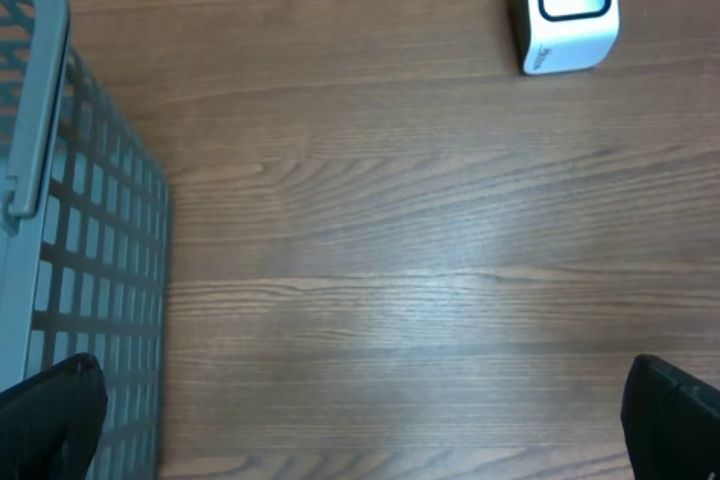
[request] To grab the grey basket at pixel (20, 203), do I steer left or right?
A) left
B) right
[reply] A
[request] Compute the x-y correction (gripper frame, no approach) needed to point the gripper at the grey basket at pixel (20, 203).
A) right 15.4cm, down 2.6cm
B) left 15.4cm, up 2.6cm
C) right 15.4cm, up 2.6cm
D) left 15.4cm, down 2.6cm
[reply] D
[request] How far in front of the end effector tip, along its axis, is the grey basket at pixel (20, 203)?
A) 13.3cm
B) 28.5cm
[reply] A
